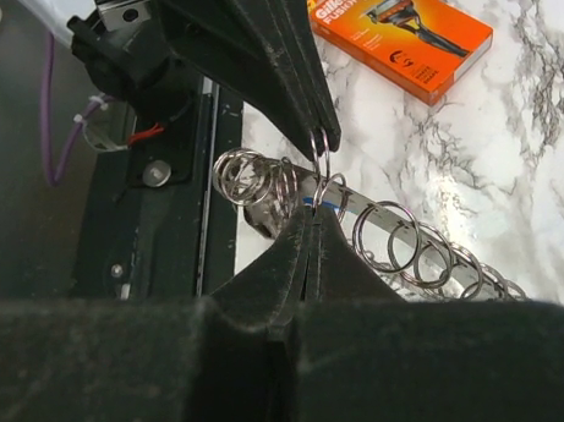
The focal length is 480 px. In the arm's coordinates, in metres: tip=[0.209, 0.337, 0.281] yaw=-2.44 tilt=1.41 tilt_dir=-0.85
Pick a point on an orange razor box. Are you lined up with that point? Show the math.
Orange razor box: pixel (420, 42)
Spot straight below the gripper: (379, 352)
Offset right in the image ≈ 0.062 m
Offset up in the image ≈ 0.290 m
Image right, in the arm's axes = (cos(yaw), sin(yaw)) = (cos(-2.44), sin(-2.44)) = (-0.764, -0.645)
Image up, in the arm's axes = (-sin(yaw), cos(yaw)) = (0.645, -0.764)
Move = offset right × image right + offset up × image up = 0.062 × (-0.764, -0.645) + 0.290 × (0.645, -0.764) = (0.140, -0.262) m
New position = tip + move = (0.209, 0.337) + (0.140, -0.262) = (0.349, 0.075) m
Distance to move = √(0.140² + (-0.262)²) = 0.297 m
Lined up (within 0.02 m)? 0.297 ≥ 0.02, so no
